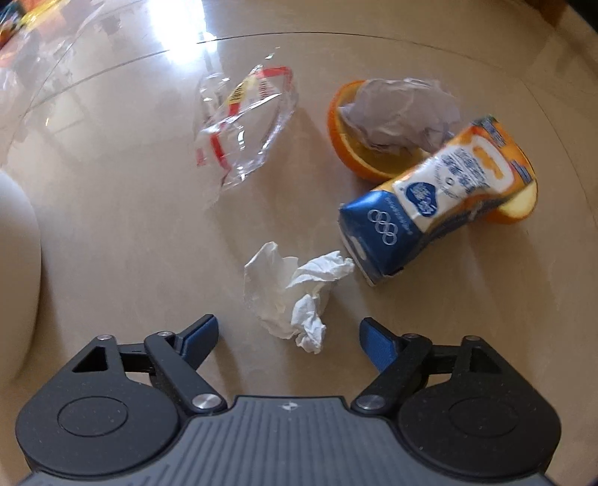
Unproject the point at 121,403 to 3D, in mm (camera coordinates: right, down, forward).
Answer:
(-42, 35, 48)

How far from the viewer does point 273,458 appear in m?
0.041

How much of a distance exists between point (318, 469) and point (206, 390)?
3.5cm

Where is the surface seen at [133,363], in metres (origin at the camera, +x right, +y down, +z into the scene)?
(-0.058, 0.037, 0.077)

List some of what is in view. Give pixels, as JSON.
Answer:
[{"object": "crumpled white tissue", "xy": [292, 295]}, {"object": "milk carton", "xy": [430, 202]}]

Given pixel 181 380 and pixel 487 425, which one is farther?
pixel 181 380

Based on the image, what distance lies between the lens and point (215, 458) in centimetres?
3.9

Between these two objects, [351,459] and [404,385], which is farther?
[404,385]

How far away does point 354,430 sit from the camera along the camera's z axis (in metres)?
0.048

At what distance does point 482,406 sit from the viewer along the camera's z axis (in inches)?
1.86

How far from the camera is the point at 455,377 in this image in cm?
6.1

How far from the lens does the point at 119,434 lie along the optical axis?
0.124ft

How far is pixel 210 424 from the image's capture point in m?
0.048

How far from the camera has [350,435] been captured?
0.047m

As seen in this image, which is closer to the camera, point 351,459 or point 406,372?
point 351,459

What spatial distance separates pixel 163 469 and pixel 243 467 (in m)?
0.015

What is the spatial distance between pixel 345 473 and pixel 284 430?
0.054ft
